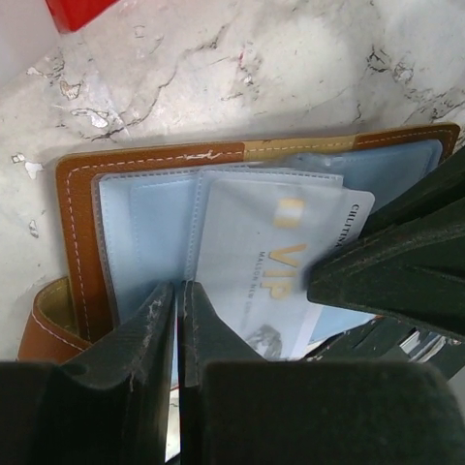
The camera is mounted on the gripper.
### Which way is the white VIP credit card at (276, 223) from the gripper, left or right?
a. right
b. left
a

